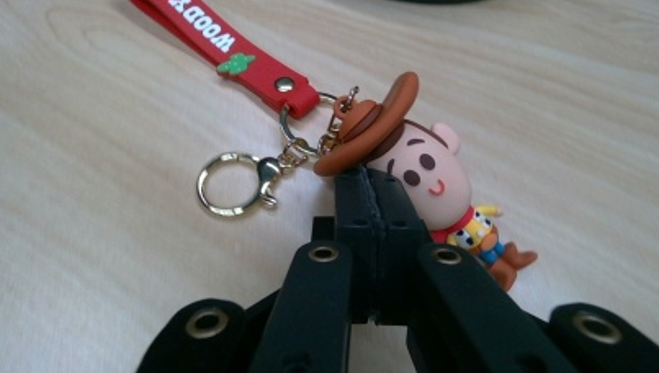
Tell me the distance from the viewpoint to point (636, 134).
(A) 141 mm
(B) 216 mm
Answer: (A)
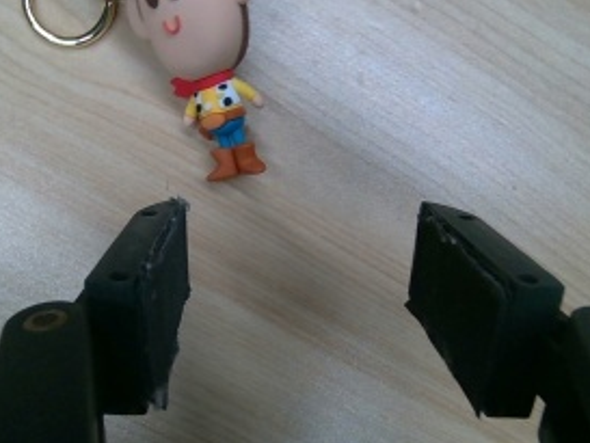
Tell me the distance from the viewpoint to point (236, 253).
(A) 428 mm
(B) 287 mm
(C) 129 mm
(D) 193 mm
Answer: (C)
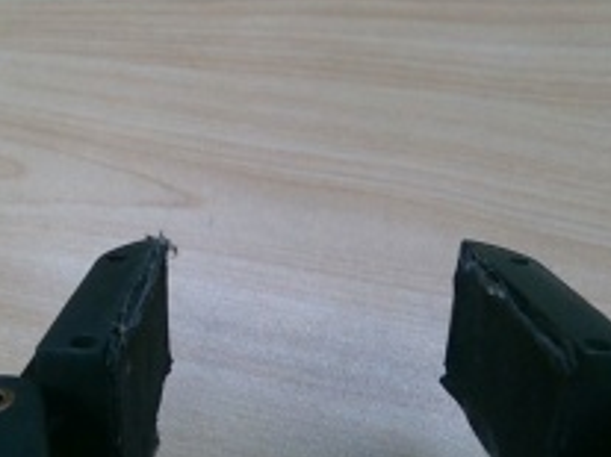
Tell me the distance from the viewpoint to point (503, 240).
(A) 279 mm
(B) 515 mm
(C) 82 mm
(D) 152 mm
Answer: (D)
